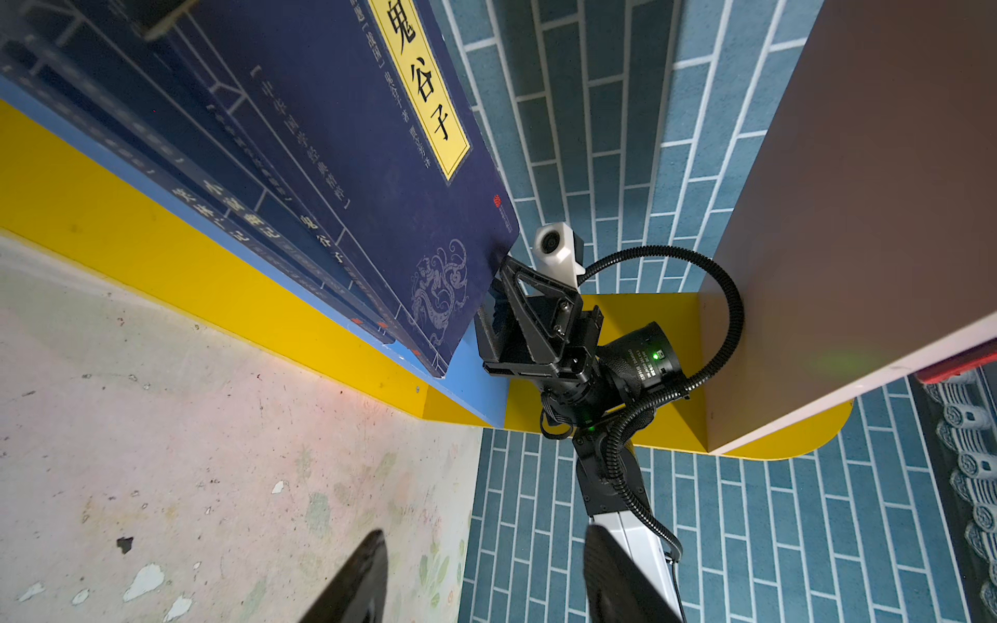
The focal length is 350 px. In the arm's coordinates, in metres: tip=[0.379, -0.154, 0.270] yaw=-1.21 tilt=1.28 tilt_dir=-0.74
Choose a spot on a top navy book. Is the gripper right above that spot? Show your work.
Top navy book: at (333, 162)
Where the gripper would land: (7, 441)
Error right in the image ≈ 0.019 m
Error up in the image ≈ 0.110 m
Image right, in the arm's axes = (cos(yaw), sin(yaw)) = (cos(-1.21), sin(-1.21)) = (0.353, -0.936)
Image up, in the arm's axes = (-sin(yaw), cos(yaw)) = (0.936, 0.353)
Move = error right × image right + error up × image up = 0.019 × (0.353, -0.936) + 0.110 × (0.936, 0.353) = (0.110, 0.021) m
Target = tip + move = (0.379, -0.154) + (0.110, 0.021) = (0.489, -0.133) m
Distance to move = √(0.110² + 0.021²) = 0.112 m
Lined up (within 0.02 m)? 0.112 ≥ 0.02, so no
